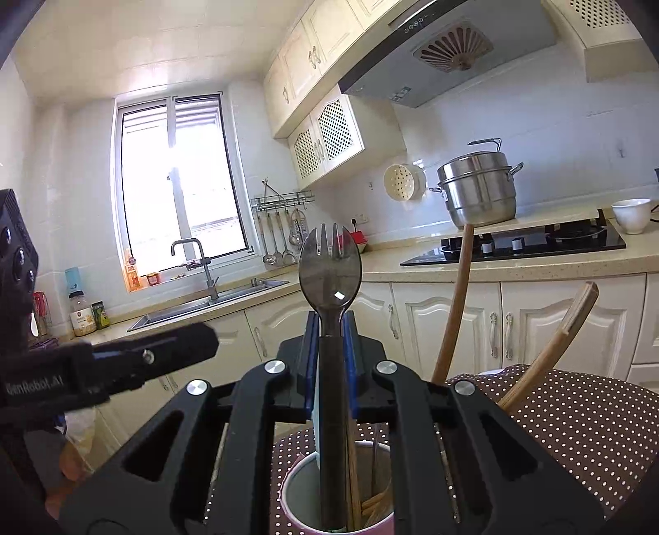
Prompt: What distance is the surface at (524, 317) from the camera at?
Response: 0.47 m

Prompt: Distance from camera to the surface at (274, 94): does it exceed 2 m? Return a boolean.
Response: false

Prompt: hey which is further back, the surface at (353, 352) or the surface at (228, 362)
Response: the surface at (228, 362)

